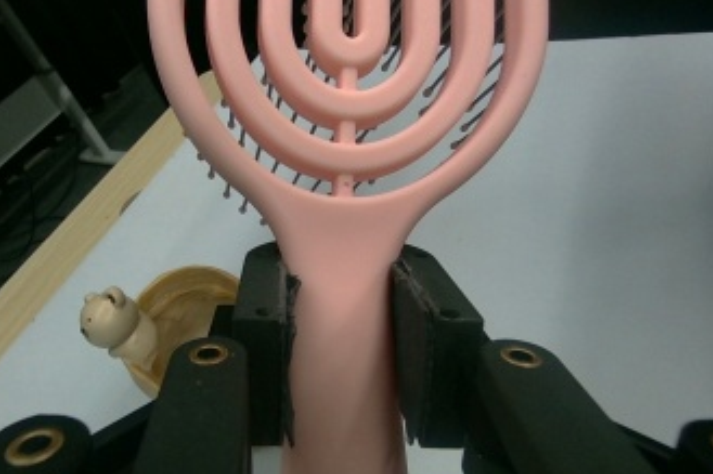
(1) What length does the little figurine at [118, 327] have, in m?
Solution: Roughly 0.039 m at its longest.
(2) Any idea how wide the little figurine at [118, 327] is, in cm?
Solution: Roughly 2.4 cm.
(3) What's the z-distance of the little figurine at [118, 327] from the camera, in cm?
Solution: I'd say 21.4 cm.
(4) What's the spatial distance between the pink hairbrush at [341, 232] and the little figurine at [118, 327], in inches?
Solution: Just about 6.5 in.
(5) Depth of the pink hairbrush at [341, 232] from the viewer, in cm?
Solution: About 8.1 cm from the camera.
